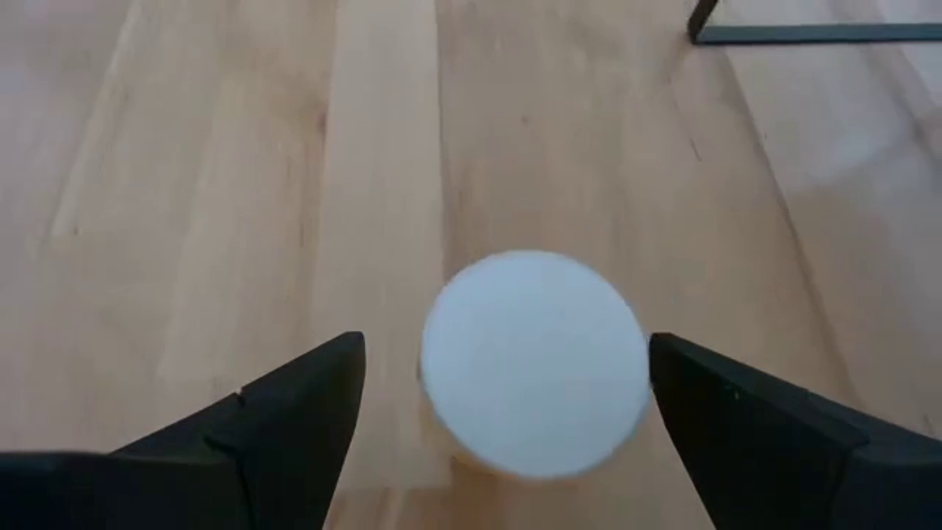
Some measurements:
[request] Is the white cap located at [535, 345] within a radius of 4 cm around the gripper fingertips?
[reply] yes
